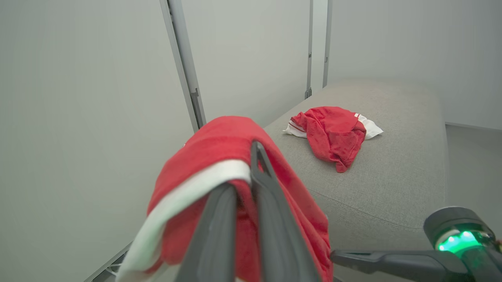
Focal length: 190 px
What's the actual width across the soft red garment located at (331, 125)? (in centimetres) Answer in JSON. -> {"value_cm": 13}
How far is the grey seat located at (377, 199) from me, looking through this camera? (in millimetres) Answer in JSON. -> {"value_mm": 381}
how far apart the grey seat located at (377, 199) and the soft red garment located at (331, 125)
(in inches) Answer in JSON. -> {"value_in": 8}
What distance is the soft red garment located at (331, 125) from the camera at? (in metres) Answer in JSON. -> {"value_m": 0.49}
